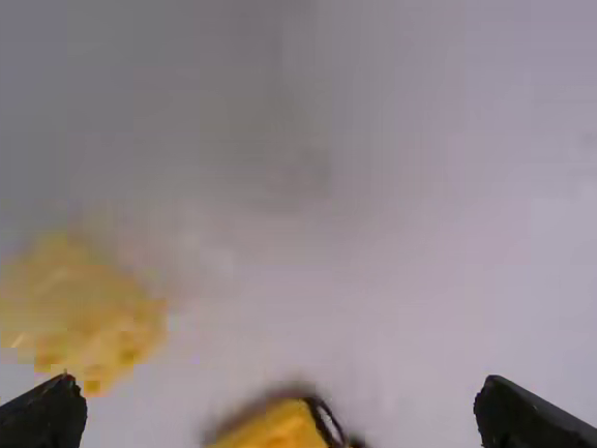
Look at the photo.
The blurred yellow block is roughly 5.2 centimeters across.
